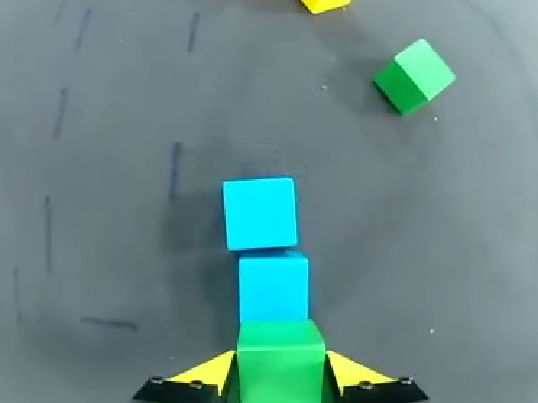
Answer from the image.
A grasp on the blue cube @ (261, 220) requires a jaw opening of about 3 centimeters.
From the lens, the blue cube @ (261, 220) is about 13 centimeters away.
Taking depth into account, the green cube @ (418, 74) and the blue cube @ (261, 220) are 11 centimeters apart.
